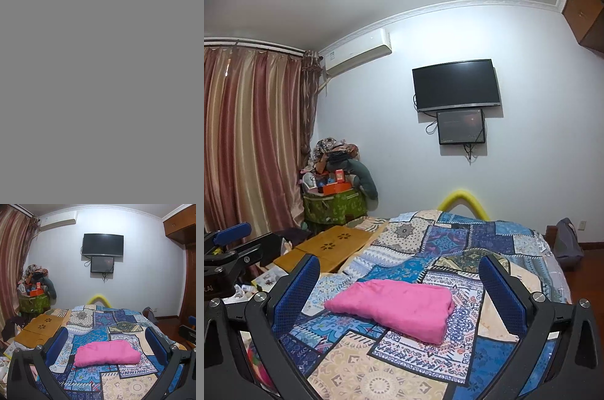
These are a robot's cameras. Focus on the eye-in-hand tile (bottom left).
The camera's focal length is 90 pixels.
The distance from the camera to the pink garment located at <107, 353> comes out to 14.0 inches.
Judging by eye, the TV located at <103, 245> is 55.3 inches from the camera.
From the viewpoint of this photo, the spot at <134, 319> is 32.8 inches away.
Seen from the camera, of the wooden lap tray located at <41, 329> and the heaped green basket located at <34, 302> the further one is the heaped green basket.
